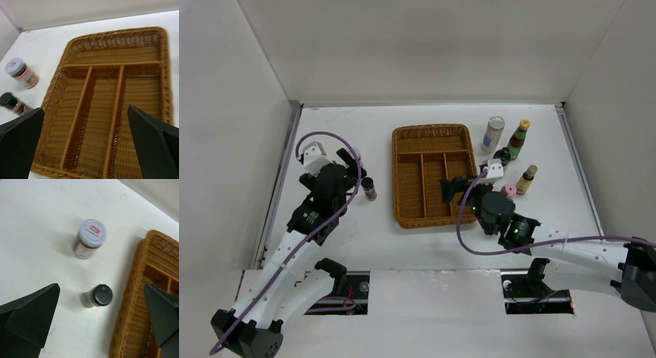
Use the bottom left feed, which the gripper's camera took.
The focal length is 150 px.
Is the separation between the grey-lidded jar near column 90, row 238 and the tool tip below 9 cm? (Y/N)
N
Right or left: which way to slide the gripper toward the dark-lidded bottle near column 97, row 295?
left
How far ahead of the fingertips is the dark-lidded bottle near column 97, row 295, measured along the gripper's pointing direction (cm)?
5.4 cm
